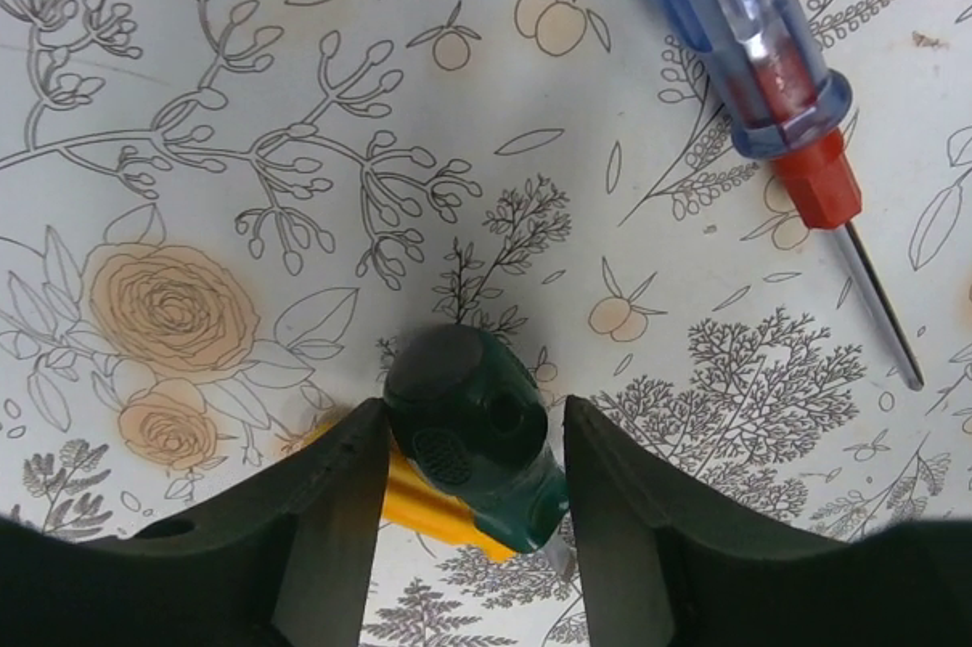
(1) Viewed upside down, would the dark green screwdriver handle at (468, 429) look higher in the photo than the blue screwdriver at (754, 28)?
Solution: yes
(2) To place a cup beside the blue screwdriver at (754, 28) on the side away from the yellow screwdriver at (424, 512), should it go left or right of the blue screwdriver at (754, 28) in the image?
Solution: right
(3) If the yellow screwdriver at (424, 512) were slid straight toward the blue screwdriver at (754, 28), would it move right or left across the image?
Solution: right
(4) Rotate this image 180 degrees: would the dark green screwdriver handle at (468, 429) then appear higher than the blue screwdriver at (754, 28)?
Solution: yes
(5) Suppose a leash fixed at the camera lets a toy go as far as the blue screwdriver at (754, 28) at most. Could the toy get to the yellow screwdriver at (424, 512)?
Solution: no
